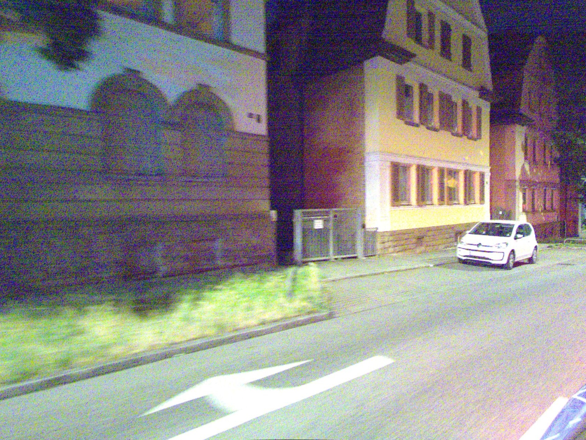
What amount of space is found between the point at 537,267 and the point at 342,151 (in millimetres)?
7447

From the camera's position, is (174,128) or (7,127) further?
(174,128)

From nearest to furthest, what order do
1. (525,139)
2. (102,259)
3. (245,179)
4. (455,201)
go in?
1. (102,259)
2. (245,179)
3. (455,201)
4. (525,139)

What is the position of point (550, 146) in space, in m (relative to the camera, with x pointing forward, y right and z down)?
(24.99, 17.71, -4.87)

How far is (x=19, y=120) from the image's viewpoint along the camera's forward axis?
19.8ft

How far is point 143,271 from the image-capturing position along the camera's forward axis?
296 inches

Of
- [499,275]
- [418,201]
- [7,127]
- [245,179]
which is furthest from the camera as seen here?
[418,201]

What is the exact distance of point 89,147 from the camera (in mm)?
6737

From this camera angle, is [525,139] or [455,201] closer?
[455,201]

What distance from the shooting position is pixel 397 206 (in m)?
13.3

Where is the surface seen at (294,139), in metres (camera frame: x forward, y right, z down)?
(15.91, 0.07, -3.38)

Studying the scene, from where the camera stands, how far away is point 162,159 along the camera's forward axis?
7.66 meters

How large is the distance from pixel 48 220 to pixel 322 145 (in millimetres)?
10332

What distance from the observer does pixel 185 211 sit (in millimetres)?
7983

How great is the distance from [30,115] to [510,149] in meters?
23.1

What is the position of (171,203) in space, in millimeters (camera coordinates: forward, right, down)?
(7751, -2597, -346)

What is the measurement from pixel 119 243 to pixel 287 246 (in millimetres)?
7407

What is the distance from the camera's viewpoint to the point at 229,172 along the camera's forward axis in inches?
342

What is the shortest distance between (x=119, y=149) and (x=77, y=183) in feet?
3.41

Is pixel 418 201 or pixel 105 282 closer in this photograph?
pixel 105 282

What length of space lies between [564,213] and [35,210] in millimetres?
38081

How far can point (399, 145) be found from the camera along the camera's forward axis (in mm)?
13254

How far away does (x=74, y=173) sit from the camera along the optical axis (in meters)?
6.60
